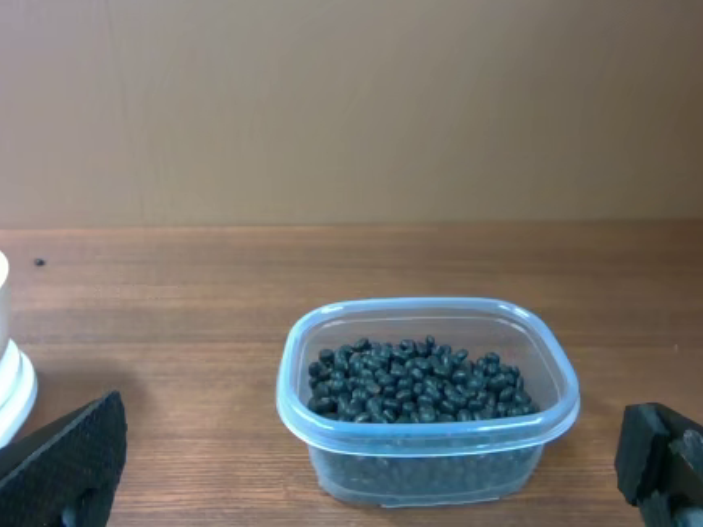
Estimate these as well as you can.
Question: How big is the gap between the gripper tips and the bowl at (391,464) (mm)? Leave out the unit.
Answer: 179

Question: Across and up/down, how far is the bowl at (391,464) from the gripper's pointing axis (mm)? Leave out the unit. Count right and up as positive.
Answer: (5, -137)

